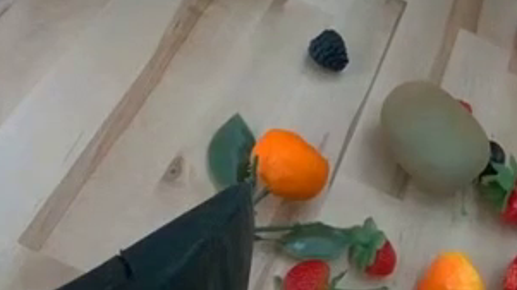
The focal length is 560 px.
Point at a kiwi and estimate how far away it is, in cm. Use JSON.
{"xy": [435, 139], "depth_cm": 31.7}
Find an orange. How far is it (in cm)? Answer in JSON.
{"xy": [291, 162], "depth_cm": 28.7}
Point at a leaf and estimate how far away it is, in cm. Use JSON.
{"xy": [234, 139], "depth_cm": 32.1}
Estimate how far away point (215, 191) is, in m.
0.307
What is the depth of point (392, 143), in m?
0.330
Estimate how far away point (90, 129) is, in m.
0.306
